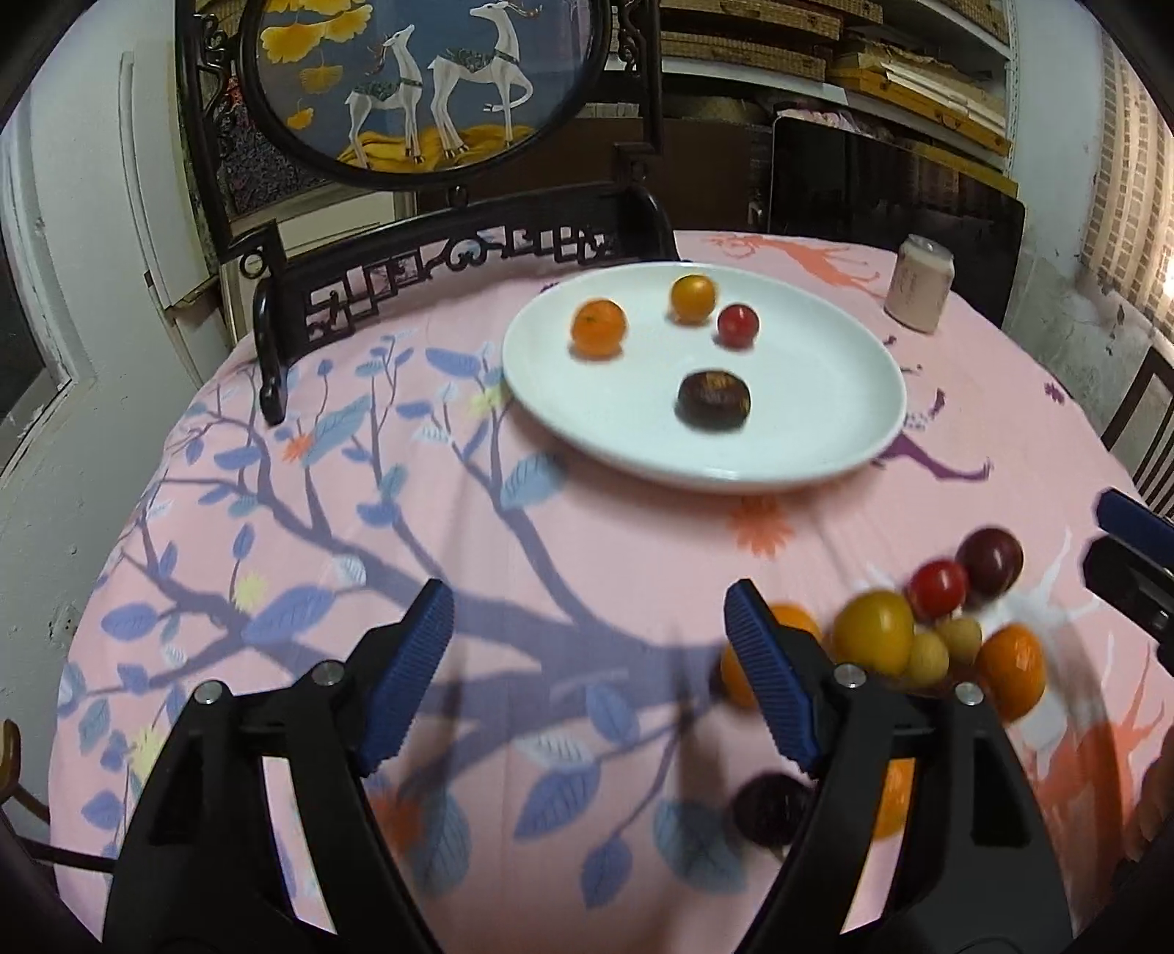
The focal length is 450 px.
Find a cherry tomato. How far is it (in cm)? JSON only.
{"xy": [935, 591], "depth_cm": 14.7}
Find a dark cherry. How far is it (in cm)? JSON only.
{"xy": [768, 809], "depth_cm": 11.3}
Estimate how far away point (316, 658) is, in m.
0.157
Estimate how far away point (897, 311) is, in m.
0.363
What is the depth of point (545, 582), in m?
0.185
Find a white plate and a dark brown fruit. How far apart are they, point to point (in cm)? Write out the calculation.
White plate: pixel (825, 385), depth ≈ 27.2 cm
Dark brown fruit: pixel (711, 398), depth ≈ 22.9 cm
Difference across the image ≈ 9.9 cm
Depth difference = 27.2 - 22.9 = 4.3 cm
Total distance = √(difference across the image² + depth difference²) = √(9.9² + 4.3²) = 10.8 cm
